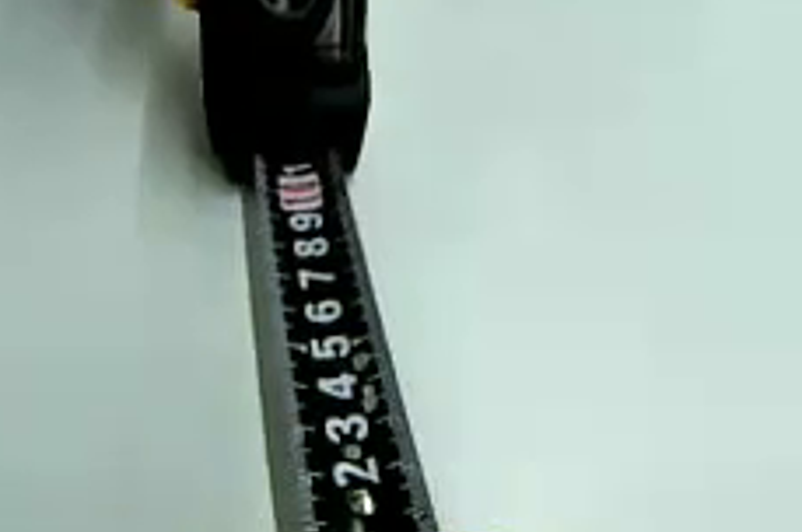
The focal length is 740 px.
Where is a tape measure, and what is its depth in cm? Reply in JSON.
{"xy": [355, 512], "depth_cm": 11.6}
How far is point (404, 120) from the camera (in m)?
0.24
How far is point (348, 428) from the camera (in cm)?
13.3
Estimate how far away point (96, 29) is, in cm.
29.8
